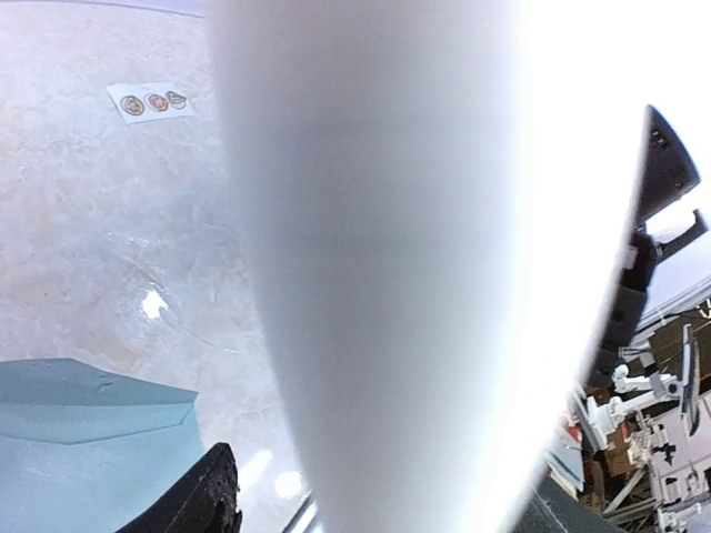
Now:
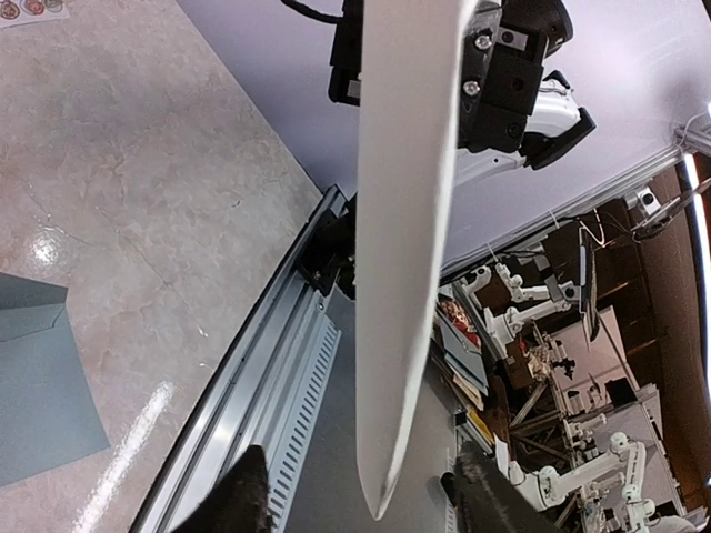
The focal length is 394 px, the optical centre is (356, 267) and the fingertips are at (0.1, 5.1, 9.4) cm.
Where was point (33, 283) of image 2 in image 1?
[169, 389]
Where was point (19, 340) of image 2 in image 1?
[149, 433]
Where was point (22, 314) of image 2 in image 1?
[153, 411]
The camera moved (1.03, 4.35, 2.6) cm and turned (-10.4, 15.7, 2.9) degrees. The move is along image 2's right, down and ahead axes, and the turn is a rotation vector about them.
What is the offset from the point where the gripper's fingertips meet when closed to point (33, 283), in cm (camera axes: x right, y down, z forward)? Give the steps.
Match in image 1: (169, 389)
Lens distortion: too large to triangulate
Depth by eye ≈ 20.1 cm
Right of the camera ≈ -21.6 cm
Down from the camera ≈ 1.1 cm
Offset = (right, down, depth) - fingertips = (-21.6, 1.1, 20.1) - (0.1, 5.1, 9.4) = (-21.7, -4.0, 10.7) cm
Is that point where the fingertips would close? no
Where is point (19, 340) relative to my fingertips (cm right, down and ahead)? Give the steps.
Match in image 1: (149, 433)
Lens distortion: too large to triangulate
Depth by eye ≈ 19.3 cm
Right of the camera ≈ -22.8 cm
Down from the camera ≈ 4.9 cm
Offset = (right, down, depth) - fingertips = (-22.8, 4.9, 19.3) - (0.1, 5.1, 9.4) = (-22.9, -0.2, 9.9) cm
Is that point where the fingertips would close? no
